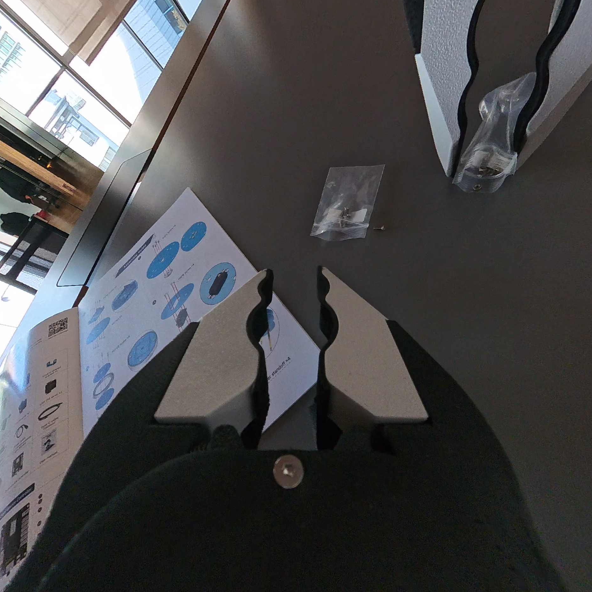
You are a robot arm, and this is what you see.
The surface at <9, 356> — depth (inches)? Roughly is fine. 12 inches
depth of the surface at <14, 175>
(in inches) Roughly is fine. 107 inches
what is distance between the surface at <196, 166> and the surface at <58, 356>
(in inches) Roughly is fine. 11 inches
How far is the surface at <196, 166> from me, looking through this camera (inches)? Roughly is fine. 13 inches
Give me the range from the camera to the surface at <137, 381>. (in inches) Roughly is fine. 3 inches
